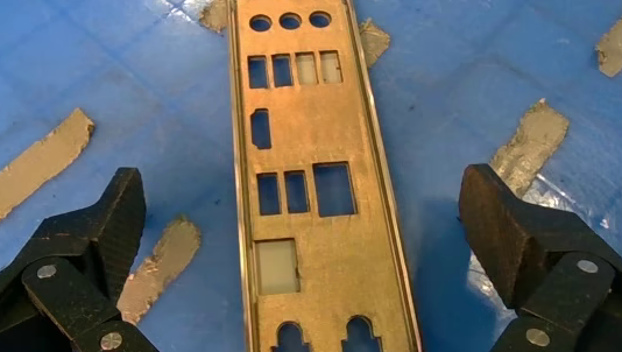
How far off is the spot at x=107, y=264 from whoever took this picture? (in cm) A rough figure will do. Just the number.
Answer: 12
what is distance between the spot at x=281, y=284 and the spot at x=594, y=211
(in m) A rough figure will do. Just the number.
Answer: 0.10
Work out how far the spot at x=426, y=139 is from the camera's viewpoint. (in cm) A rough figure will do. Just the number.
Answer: 17
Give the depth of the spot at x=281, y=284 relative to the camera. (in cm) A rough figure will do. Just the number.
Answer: 14
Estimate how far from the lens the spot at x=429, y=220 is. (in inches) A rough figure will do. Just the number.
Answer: 6
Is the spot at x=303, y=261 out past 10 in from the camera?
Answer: No.
